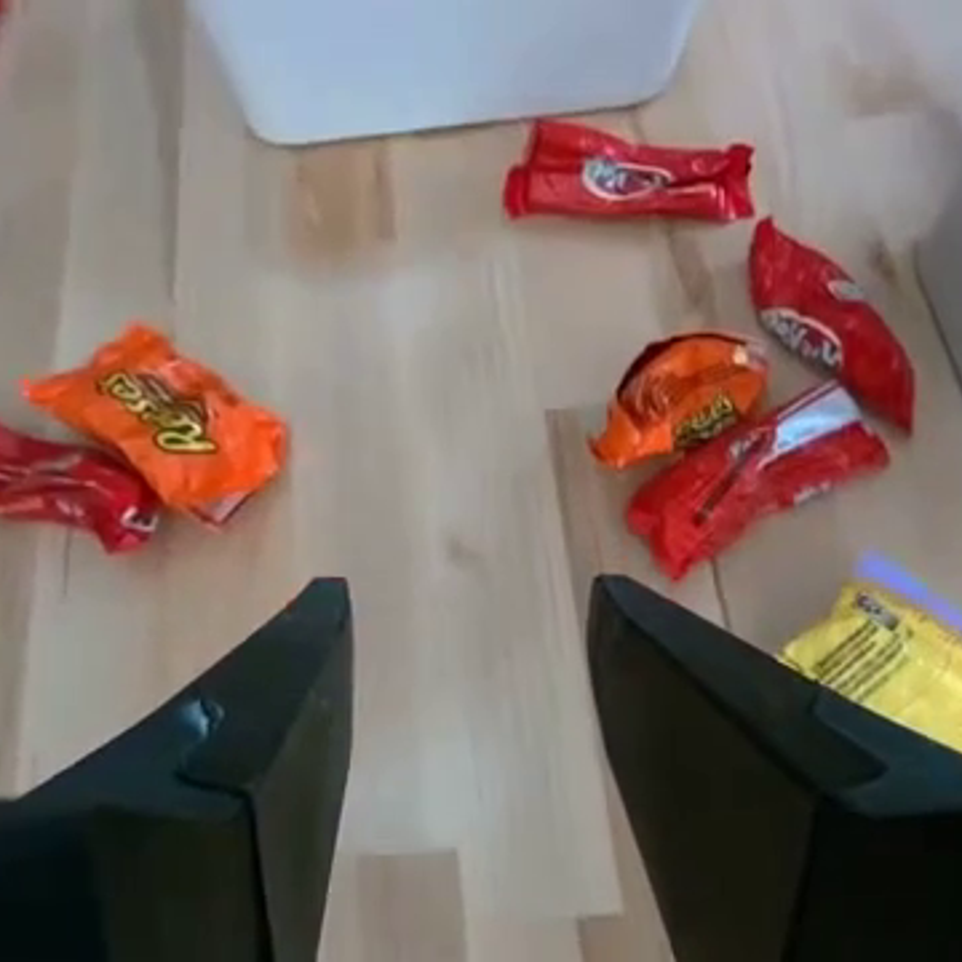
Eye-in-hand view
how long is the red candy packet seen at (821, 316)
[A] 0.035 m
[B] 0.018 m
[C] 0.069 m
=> C
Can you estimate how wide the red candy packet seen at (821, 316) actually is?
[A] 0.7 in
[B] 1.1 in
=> B
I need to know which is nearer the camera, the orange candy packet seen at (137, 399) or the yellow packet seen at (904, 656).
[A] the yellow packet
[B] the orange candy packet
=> A
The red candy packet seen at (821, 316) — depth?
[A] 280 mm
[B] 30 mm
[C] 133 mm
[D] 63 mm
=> A
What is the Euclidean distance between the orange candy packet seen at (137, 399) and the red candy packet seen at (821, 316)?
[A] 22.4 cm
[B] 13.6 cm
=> A
